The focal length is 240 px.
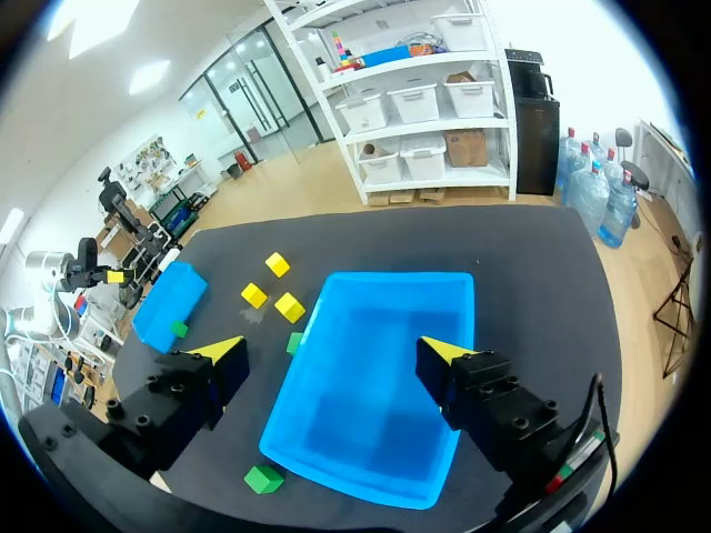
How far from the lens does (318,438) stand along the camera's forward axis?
21.5 cm

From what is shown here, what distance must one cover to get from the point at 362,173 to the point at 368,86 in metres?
0.719

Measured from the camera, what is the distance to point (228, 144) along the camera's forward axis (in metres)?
3.487

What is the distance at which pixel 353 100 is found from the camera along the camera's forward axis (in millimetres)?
1261

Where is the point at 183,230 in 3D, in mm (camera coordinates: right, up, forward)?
(-2525, 471, 3125)

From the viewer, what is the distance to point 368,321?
305 millimetres

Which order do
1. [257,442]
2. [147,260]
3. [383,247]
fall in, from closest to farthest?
[257,442] → [383,247] → [147,260]

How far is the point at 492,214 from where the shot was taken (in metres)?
0.342

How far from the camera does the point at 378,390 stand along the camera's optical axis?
0.239 metres

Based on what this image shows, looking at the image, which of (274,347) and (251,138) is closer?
(274,347)

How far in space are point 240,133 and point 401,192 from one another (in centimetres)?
308.8

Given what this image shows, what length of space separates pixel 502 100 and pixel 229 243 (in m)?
1.571

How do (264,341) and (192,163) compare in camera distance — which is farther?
(192,163)

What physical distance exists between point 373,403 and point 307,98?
11.306 ft

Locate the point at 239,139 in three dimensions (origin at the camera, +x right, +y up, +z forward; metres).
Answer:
(-1.748, 2.057, 3.355)

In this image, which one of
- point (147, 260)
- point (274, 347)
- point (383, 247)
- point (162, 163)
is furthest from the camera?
point (162, 163)

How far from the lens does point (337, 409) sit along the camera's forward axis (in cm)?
23.7

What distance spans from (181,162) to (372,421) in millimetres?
4751

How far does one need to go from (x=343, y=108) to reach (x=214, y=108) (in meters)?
3.220

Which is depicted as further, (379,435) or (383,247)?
(383,247)

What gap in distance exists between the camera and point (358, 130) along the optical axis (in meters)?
1.332

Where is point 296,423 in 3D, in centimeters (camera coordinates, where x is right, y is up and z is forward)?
(-5.1, -18.1, 20.9)

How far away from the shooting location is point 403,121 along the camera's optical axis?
1.181 metres
